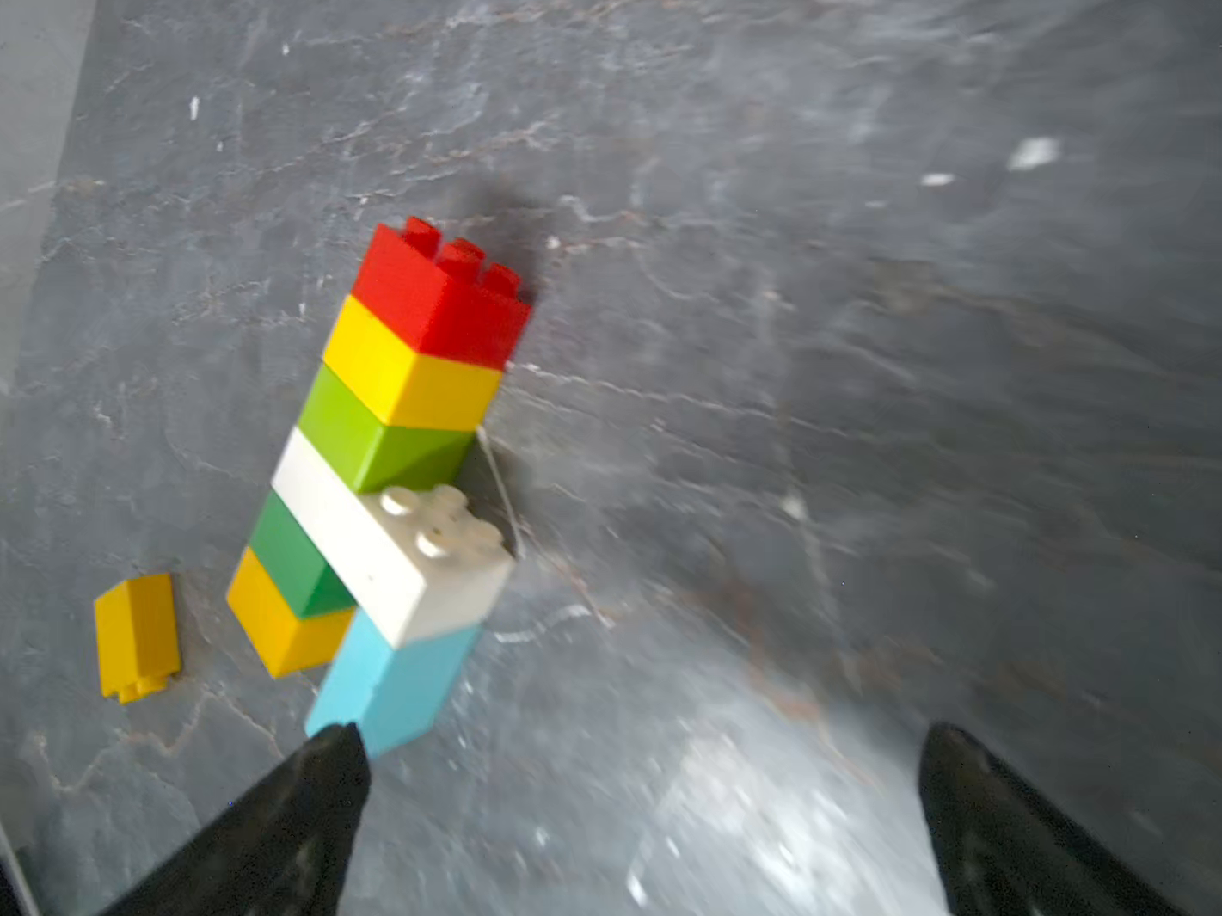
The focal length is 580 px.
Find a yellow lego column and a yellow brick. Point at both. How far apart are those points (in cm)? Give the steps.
Yellow lego column: pixel (139, 659), depth ~ 22.7 cm
Yellow brick: pixel (414, 390), depth ~ 14.2 cm
Difference across the image ~ 17.1 cm
Depth difference = 22.7 - 14.2 = 8.5 cm
Straight-line distance = sqrt(difference across the image**2 + depth difference**2) = sqrt(17.1**2 + 8.5**2) = 19.1 cm
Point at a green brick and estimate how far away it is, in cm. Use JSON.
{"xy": [374, 454], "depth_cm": 14.3}
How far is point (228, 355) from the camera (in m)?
0.234
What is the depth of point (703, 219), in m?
0.139
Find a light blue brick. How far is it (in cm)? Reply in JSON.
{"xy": [385, 687], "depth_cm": 14.0}
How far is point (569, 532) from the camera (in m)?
0.152
